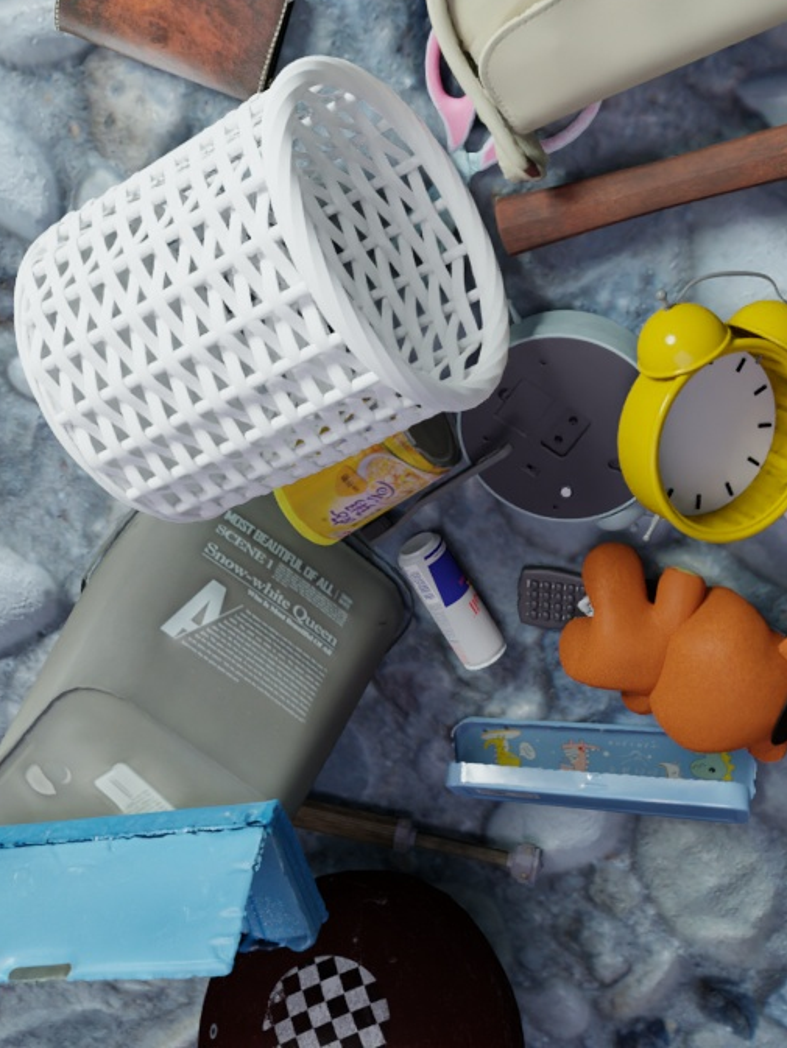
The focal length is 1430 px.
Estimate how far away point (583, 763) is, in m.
0.953
